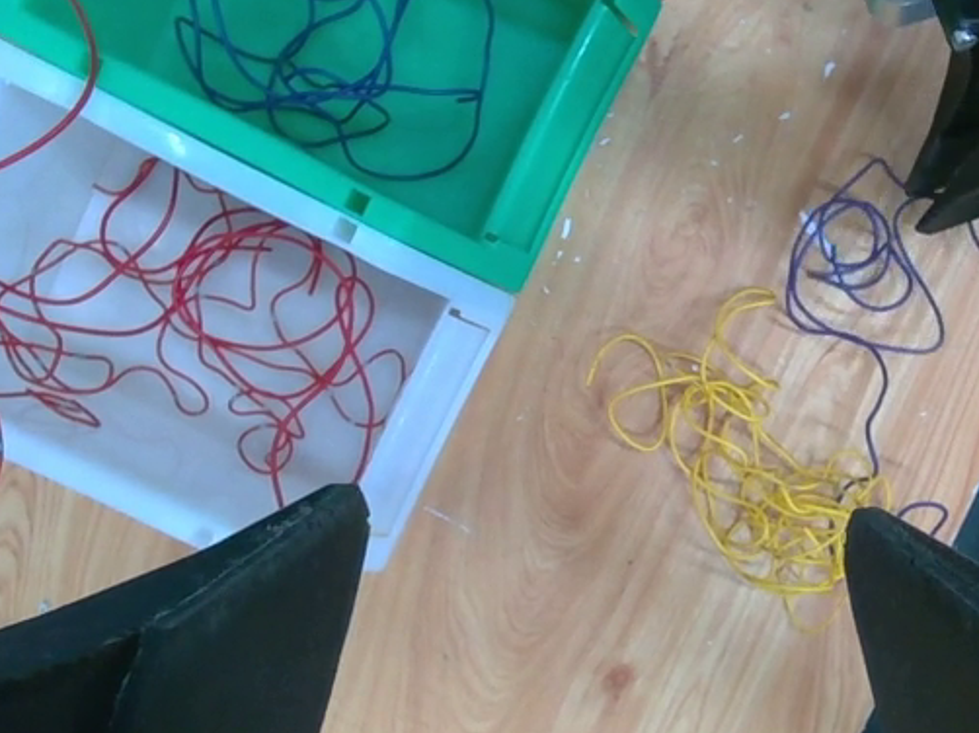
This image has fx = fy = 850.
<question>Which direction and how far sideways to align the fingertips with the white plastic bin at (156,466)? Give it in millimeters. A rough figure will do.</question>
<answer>Left: 158 millimetres.</answer>
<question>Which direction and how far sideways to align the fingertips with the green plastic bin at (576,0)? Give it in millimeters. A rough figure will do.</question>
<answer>Left: 15 millimetres.</answer>
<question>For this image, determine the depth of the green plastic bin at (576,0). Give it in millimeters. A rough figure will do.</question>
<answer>314 millimetres.</answer>
